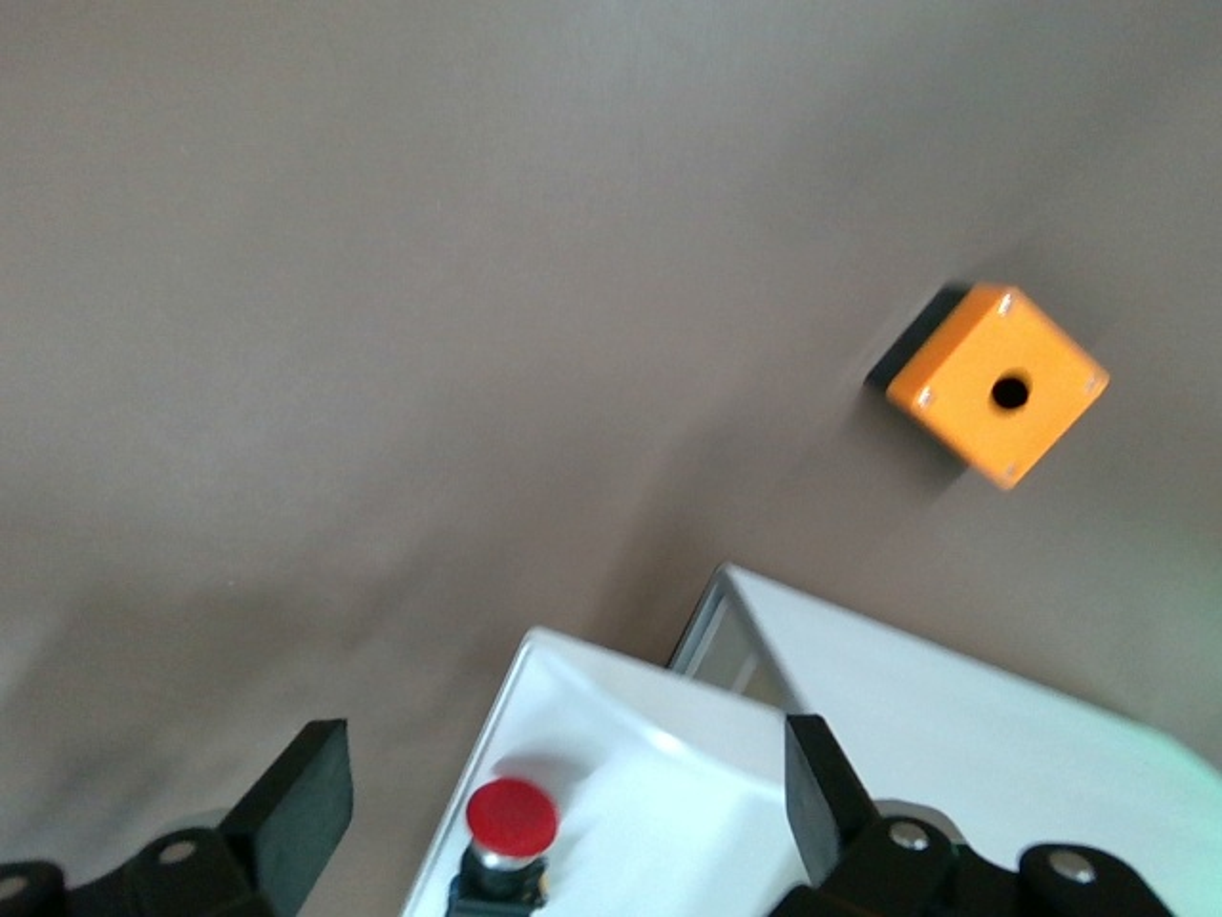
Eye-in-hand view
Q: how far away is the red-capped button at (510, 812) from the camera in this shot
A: Roughly 29 cm
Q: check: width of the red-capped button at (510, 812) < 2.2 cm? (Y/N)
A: N
